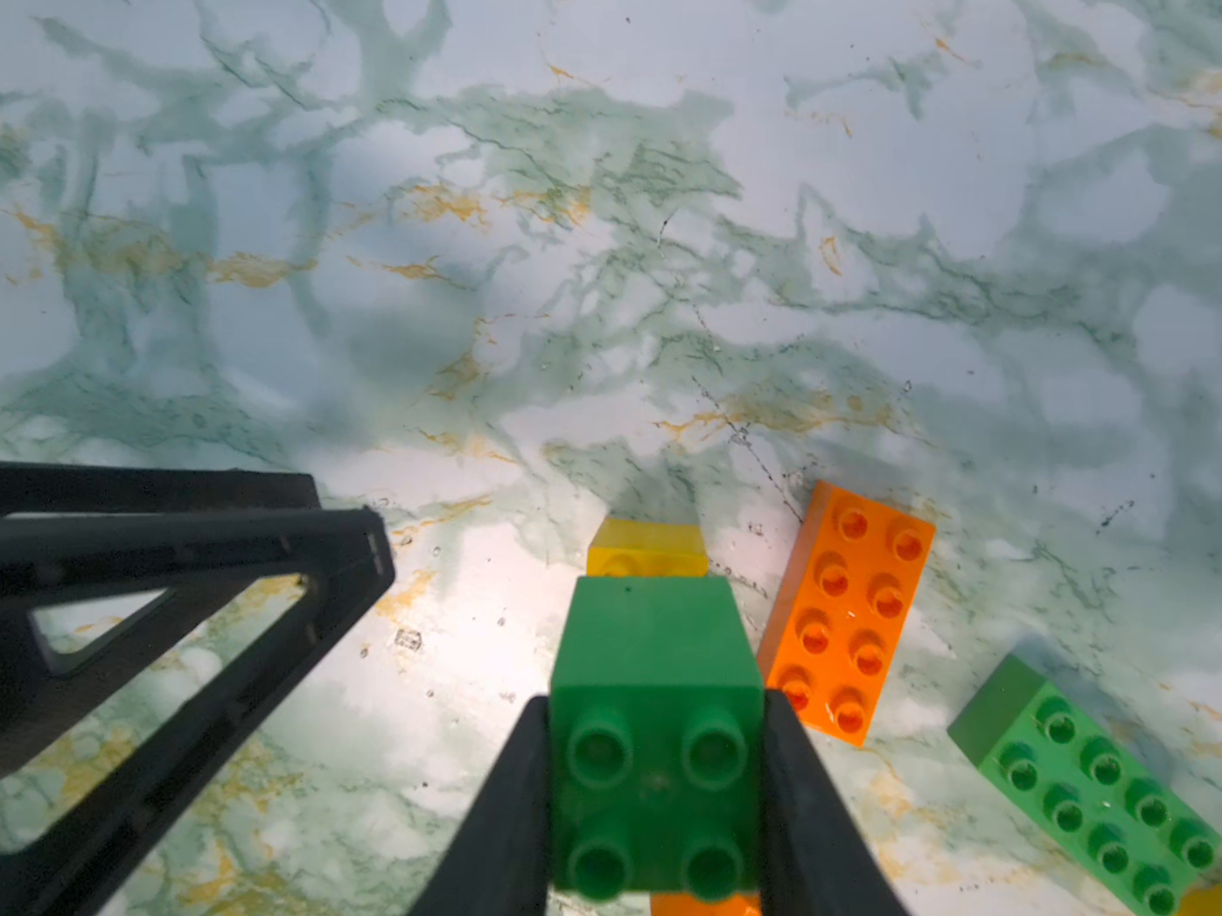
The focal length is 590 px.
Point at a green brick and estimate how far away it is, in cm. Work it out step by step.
Position in the image: (1137, 837)
Edge pixels: (1048, 831), (1122, 749)
Size in the image = √((1122 - 1048)² + (831 - 749)²) = 110 px
Real size ≈ 3.0 cm
Distance = focal length · real size / size in the image = 590 · 3.0 / 110 = 16.1 cm
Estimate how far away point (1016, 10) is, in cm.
19.0
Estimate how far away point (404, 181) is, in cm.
19.8
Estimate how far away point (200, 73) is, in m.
0.202
